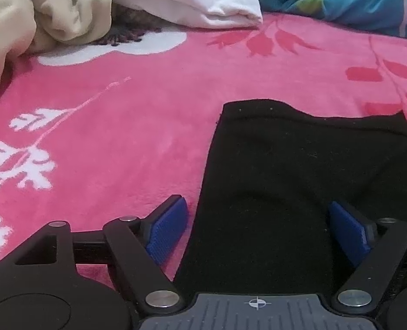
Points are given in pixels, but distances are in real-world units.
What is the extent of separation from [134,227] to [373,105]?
0.761 ft

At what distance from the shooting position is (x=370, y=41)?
1.248 feet

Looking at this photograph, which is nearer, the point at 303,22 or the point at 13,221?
the point at 13,221

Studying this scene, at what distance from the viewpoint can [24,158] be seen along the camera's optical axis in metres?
0.184

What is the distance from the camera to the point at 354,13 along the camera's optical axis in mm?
395

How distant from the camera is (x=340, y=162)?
6.73 inches

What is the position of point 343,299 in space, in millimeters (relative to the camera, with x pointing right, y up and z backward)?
(29, -30, -61)

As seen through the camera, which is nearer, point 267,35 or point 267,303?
point 267,303

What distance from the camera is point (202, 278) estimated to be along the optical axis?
0.122 meters

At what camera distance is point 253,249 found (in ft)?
0.428

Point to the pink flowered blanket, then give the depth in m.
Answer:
[127, 126], 0.213 m

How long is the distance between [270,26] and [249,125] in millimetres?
276

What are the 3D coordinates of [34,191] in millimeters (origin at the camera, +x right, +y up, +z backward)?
(-94, -17, -163)

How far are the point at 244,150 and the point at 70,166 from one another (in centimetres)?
10.1

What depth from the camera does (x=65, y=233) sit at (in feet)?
0.302

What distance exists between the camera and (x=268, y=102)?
0.721 feet

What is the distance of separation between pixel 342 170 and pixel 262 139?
4.9 centimetres

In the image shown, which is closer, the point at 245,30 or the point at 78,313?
the point at 78,313
